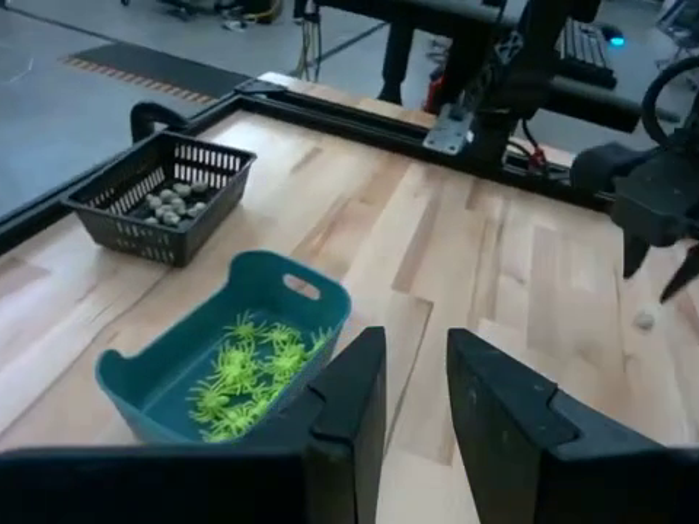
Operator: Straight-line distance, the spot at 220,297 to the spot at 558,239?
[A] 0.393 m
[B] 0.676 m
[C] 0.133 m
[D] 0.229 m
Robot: A
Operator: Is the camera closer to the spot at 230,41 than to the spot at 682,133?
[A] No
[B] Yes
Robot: A
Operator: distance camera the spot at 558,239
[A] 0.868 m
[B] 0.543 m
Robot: B
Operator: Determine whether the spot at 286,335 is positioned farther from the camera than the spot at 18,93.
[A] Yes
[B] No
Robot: B
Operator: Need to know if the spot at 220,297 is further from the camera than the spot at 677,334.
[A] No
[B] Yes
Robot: A
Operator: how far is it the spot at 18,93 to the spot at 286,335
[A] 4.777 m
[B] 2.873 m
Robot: B
